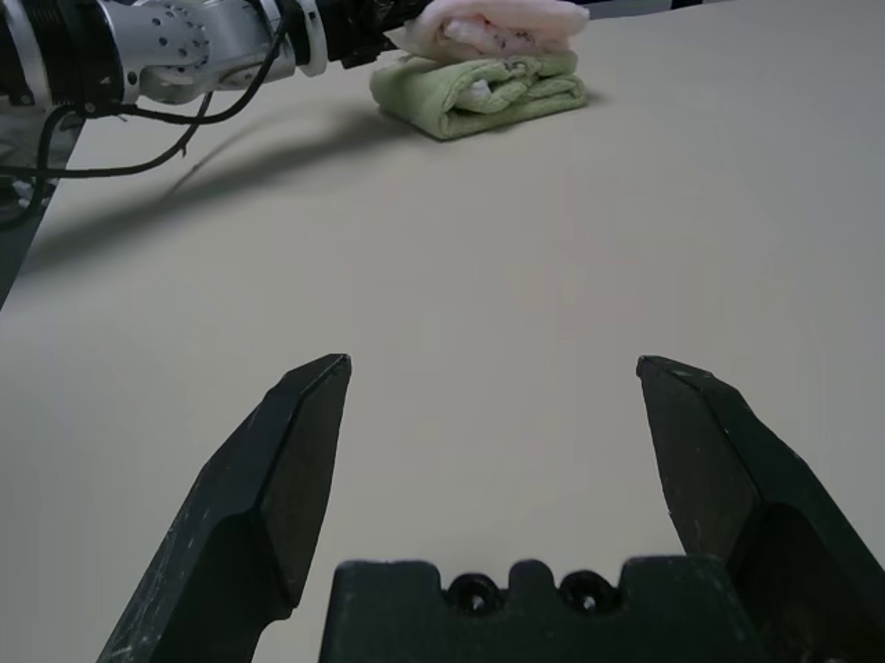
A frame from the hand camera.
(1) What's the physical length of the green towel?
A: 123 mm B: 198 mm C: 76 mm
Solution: B
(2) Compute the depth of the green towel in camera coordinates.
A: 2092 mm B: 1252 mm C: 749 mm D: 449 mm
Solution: D
